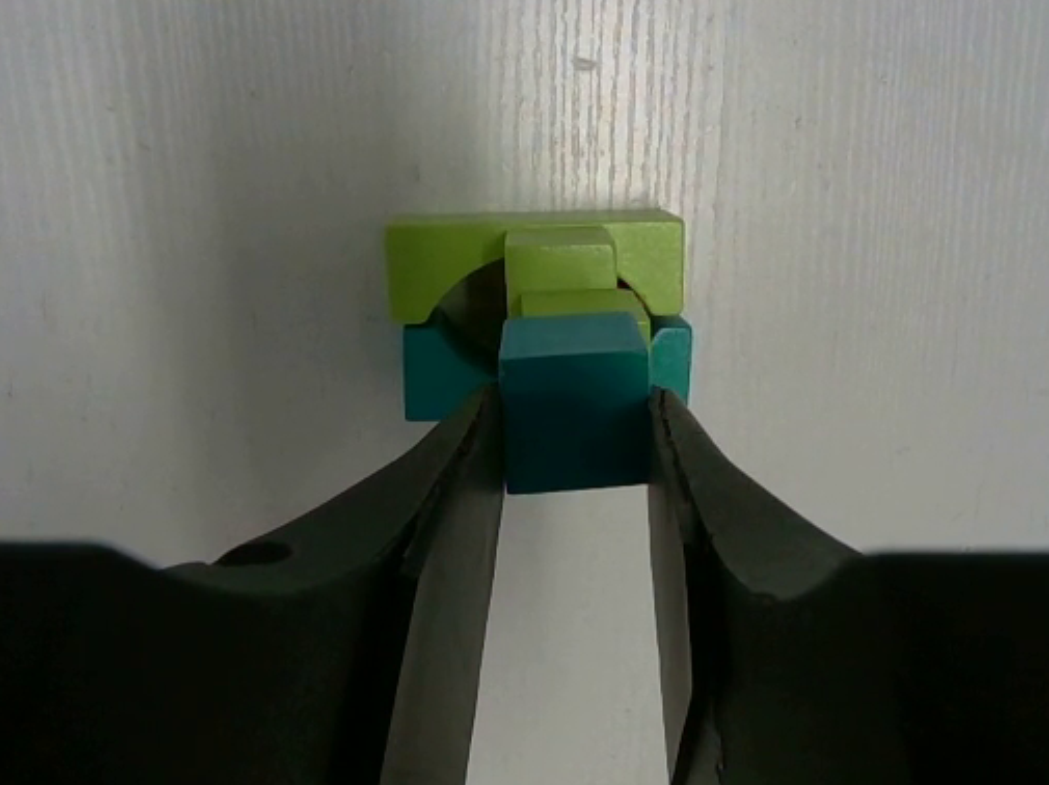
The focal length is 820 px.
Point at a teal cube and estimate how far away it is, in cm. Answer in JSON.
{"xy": [574, 374], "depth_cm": 13.8}
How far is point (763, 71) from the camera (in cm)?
22.8
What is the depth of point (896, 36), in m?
0.231
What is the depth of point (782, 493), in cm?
26.0
